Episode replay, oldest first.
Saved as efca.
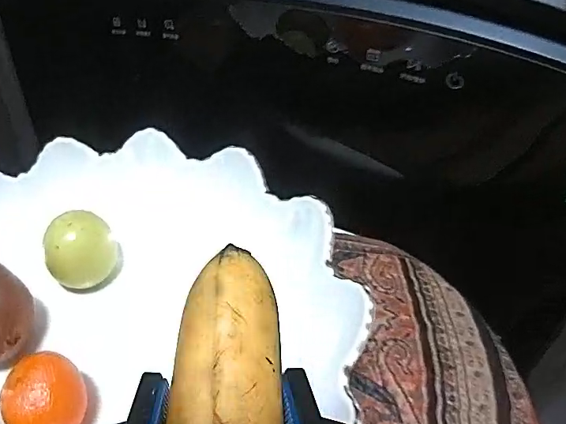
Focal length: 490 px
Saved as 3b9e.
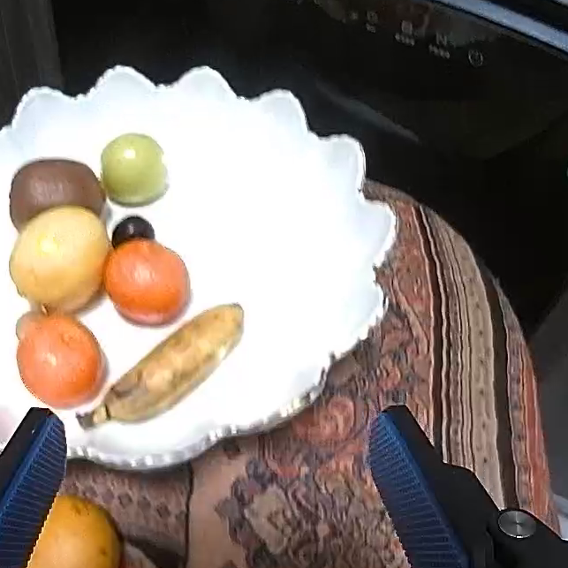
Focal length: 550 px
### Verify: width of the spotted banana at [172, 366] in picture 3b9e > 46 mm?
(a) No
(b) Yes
a

